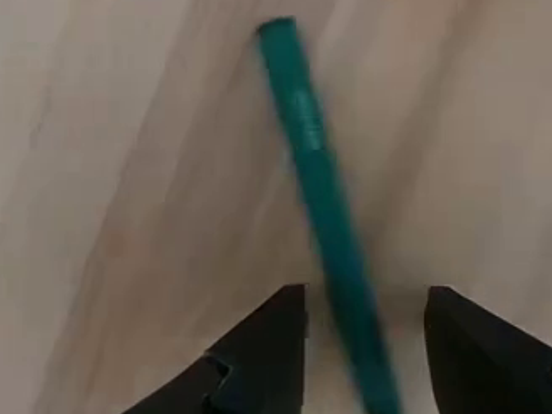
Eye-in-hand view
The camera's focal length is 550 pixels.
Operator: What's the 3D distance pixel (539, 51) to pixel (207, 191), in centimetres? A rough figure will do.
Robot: Approx. 7 cm
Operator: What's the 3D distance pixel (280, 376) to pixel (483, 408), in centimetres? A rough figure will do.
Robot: Approx. 3 cm
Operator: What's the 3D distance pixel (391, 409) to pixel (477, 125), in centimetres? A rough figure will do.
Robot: Approx. 6 cm
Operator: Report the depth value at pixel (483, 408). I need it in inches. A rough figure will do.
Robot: Approx. 3 in
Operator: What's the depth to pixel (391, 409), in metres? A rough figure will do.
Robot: Approx. 0.11 m
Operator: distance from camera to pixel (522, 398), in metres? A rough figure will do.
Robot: Approx. 0.07 m
